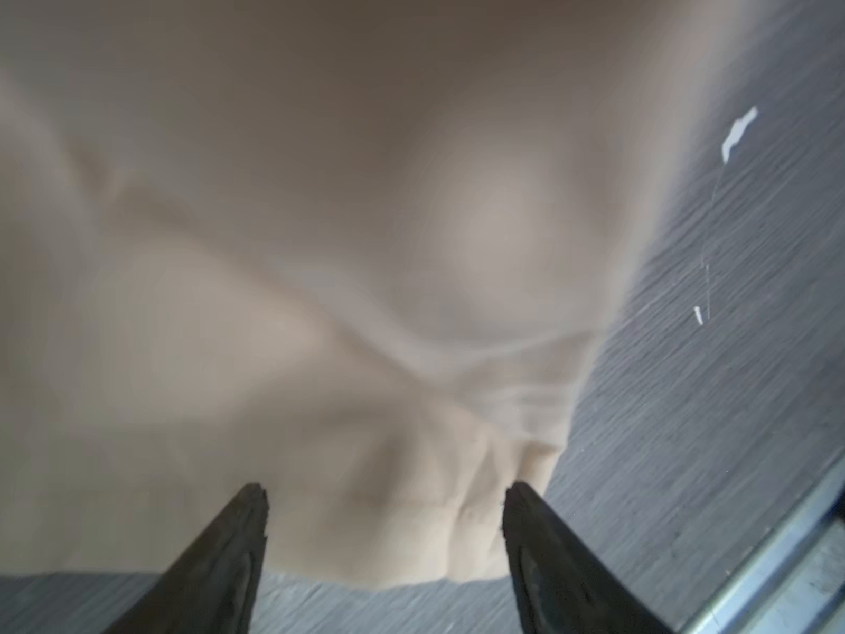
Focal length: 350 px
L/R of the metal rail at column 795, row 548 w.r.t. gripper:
right
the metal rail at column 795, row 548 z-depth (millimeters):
166
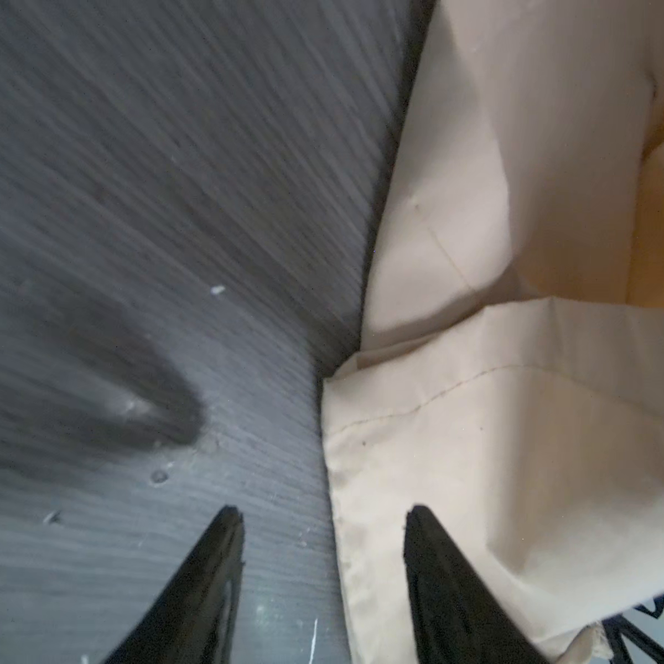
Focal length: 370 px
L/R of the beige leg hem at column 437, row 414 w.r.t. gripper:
right
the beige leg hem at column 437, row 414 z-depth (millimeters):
127
